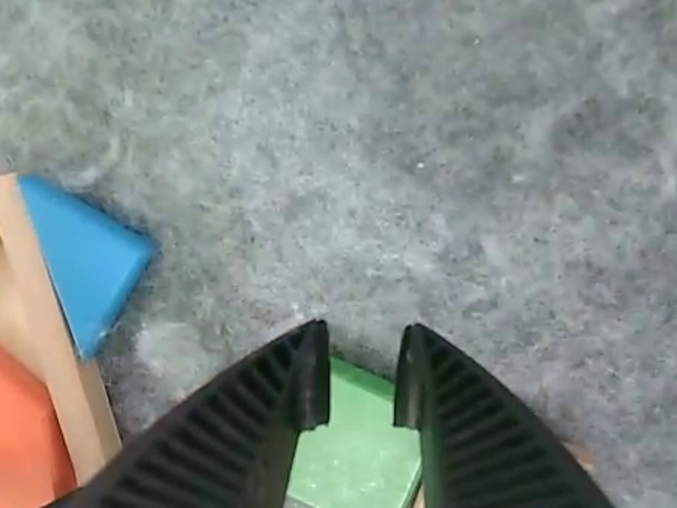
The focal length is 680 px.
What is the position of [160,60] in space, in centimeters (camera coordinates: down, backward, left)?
(-4.6, -16.3, 4.2)

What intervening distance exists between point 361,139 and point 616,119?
56mm

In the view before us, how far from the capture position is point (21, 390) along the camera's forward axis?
182 millimetres

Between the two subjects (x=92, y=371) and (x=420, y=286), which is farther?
(x=92, y=371)

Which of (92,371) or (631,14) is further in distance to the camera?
(92,371)

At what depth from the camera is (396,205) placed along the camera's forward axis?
15.9 cm

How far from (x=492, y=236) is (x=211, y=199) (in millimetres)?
69

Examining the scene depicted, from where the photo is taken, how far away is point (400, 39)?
15.0 centimetres

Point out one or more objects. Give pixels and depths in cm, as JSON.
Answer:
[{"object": "green square", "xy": [357, 453], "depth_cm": 16.5}]

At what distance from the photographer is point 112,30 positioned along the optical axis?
0.537 ft

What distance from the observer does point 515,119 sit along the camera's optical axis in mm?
148

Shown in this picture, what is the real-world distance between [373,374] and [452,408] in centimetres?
6.0

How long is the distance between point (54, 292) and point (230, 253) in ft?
0.146

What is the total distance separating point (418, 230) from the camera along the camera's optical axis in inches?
6.26

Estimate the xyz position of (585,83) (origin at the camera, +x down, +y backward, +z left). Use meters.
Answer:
(-0.037, -0.143, -0.053)

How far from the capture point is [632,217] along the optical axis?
0.482 ft

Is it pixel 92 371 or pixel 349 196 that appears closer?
pixel 349 196

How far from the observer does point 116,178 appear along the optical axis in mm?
172
